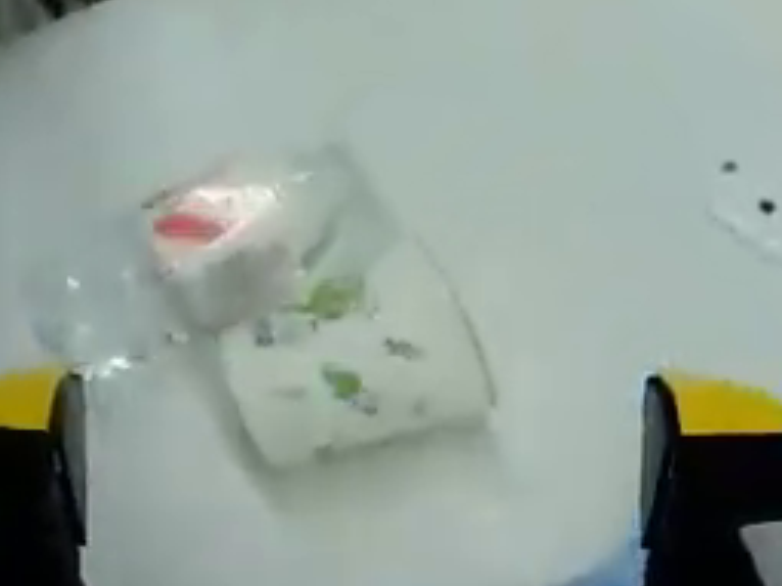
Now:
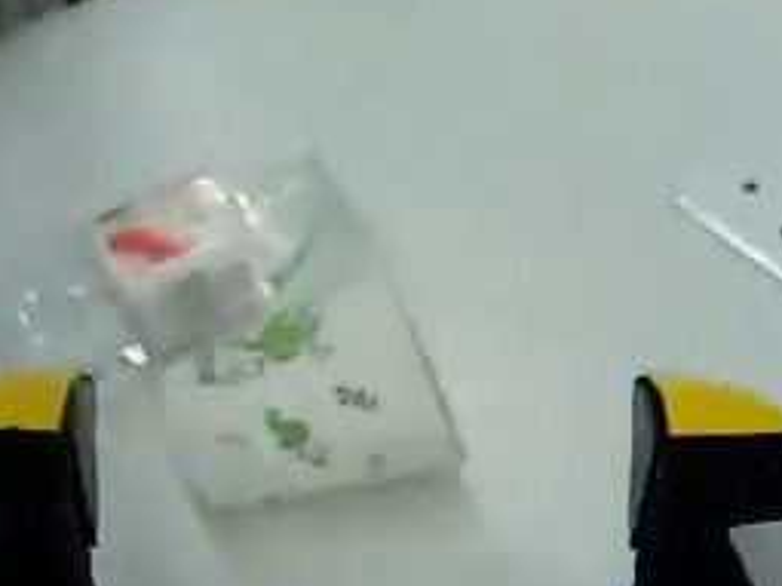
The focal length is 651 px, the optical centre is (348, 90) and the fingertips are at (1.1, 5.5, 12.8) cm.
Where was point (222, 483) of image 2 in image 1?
[278, 435]
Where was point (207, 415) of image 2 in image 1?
[263, 374]
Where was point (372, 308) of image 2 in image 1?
[414, 268]
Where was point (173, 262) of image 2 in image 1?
[217, 242]
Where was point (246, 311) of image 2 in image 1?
[281, 289]
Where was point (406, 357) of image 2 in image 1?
[447, 311]
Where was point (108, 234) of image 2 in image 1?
[154, 219]
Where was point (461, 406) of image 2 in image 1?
[495, 357]
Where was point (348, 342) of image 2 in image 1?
[392, 301]
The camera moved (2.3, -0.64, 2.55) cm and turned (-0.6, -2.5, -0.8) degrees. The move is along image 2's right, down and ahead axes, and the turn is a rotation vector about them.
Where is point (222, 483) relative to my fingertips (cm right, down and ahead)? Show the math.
Match in image 1: (278, 435)
Lens distortion: too large to triangulate
Depth by eye ≈ 16.6 cm
Right of the camera ≈ -3.8 cm
Down from the camera ≈ 11.8 cm
Offset = (right, down, depth) - fingertips = (-3.8, 11.8, 16.6) - (1.1, 5.5, 12.8) = (-4.9, 6.3, 3.8) cm
Between the fingers? no
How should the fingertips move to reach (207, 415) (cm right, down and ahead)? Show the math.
Match in image 1: (263, 374)
Lens distortion: too large to triangulate
Depth by eye ≈ 17.0 cm
Right of the camera ≈ -4.2 cm
Down from the camera ≈ 9.5 cm
Offset = (right, down, depth) - fingertips = (-4.2, 9.5, 17.0) - (1.1, 5.5, 12.8) = (-5.3, 4.0, 4.2) cm
Between the fingers? no
